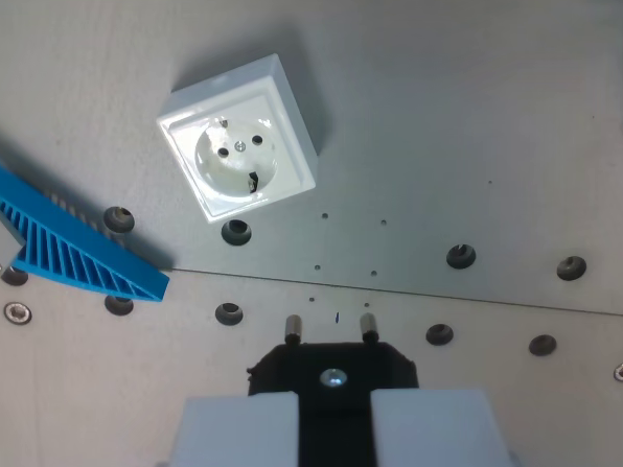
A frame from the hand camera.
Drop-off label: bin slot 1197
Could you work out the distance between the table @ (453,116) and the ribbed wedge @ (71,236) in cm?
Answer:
Roughly 21.5 centimetres.
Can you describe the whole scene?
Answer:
A camera looks down on a grey metal surface with several round holes and a thin seam running across it. A square white power socket sits towards the upper left, and a blue ribbed piece lies at the left edge. The black and pale parts of a gripper reach in from the bottom.
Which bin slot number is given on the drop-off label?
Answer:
The label gives bin slot 1197.
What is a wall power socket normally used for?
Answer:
It is used to supply electricity to devices that are plugged into it.
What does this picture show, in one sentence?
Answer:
It shows a gripper over a grey metal surface that holds a white power socket and a blue ribbed piece.
